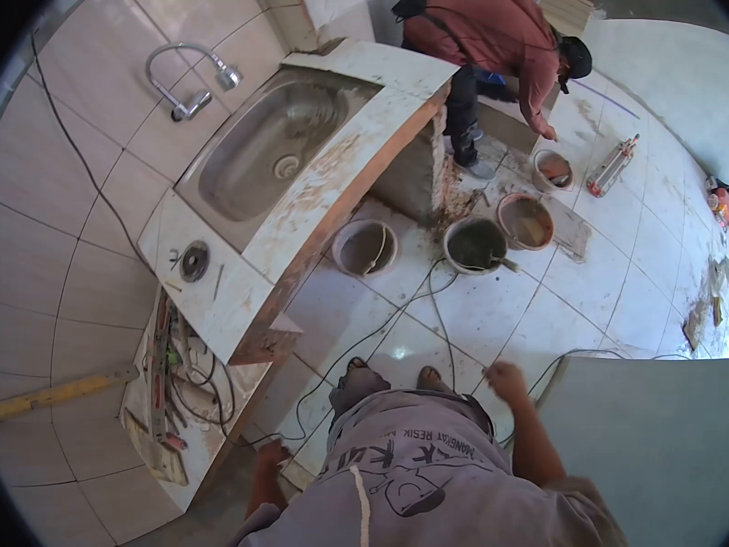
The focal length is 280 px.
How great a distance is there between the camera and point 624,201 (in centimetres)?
120.3

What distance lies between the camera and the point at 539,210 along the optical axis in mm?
1117

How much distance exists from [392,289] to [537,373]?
2.789 feet

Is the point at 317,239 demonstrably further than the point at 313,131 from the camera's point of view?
No

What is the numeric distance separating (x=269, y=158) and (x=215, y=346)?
559 mm

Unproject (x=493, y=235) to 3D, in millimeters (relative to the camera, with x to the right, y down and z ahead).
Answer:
(553, -166, 1113)

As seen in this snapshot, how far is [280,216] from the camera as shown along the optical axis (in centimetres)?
49.9

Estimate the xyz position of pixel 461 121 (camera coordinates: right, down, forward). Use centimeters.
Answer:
(42.9, -69.7, 108.7)

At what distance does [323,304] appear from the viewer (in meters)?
1.43

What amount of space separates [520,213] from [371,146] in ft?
3.04

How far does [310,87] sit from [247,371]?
2.605ft

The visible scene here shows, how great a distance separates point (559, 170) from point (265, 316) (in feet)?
5.12

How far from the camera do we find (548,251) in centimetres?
124.3

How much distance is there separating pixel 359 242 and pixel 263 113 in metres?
0.77

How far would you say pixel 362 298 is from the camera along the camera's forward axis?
1.38 m

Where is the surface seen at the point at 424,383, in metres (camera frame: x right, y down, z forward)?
(0.263, 0.493, 1.174)

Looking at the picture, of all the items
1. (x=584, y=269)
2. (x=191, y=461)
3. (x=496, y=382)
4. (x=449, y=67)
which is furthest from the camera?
(x=584, y=269)

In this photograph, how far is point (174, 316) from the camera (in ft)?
2.27

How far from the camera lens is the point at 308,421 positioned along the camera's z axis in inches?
49.39

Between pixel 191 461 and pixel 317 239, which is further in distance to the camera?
pixel 191 461

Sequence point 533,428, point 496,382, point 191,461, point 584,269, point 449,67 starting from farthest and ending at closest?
point 584,269
point 191,461
point 449,67
point 496,382
point 533,428

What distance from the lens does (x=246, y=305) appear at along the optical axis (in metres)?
0.48

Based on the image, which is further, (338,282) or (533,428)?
(338,282)
